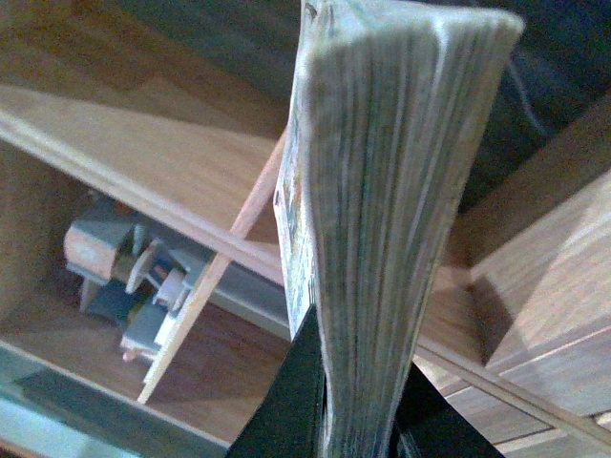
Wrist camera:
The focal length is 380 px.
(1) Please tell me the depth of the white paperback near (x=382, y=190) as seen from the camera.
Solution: Approx. 5.6 cm.
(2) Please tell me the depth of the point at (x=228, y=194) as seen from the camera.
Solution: Approx. 42.9 cm.
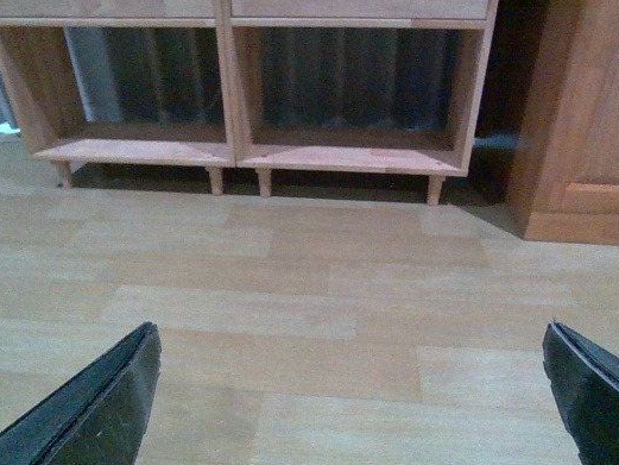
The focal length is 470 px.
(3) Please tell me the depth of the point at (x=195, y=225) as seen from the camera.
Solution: Approx. 113.8 cm.
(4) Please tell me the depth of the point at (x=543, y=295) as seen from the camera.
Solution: Approx. 92.4 cm.
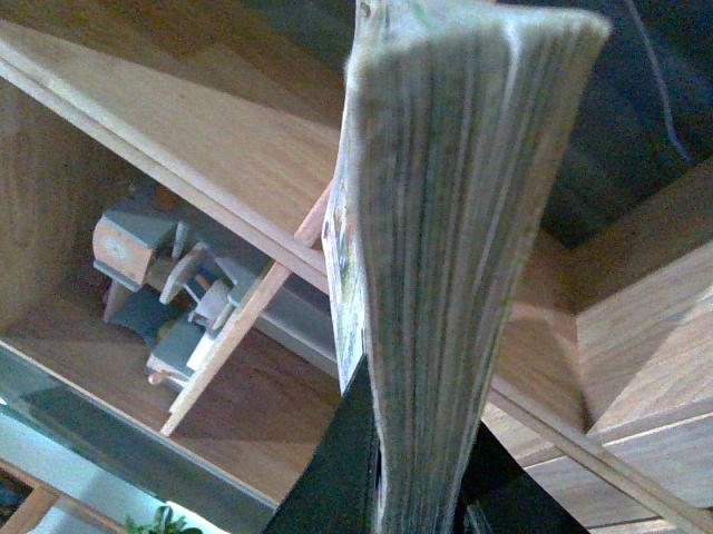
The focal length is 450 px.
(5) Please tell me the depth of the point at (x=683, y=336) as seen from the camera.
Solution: Approx. 39.2 cm.
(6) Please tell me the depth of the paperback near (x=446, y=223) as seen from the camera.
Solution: Approx. 5.7 cm.
